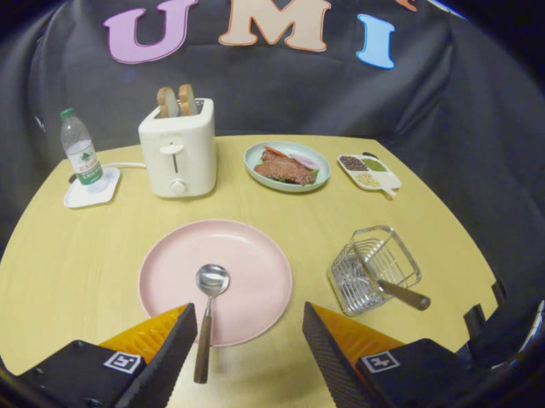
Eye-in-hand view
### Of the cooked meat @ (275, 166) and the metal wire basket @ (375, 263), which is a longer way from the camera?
cooked meat

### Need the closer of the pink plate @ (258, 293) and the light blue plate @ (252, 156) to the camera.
pink plate

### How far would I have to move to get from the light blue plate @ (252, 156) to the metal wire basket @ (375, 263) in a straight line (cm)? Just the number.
38.5

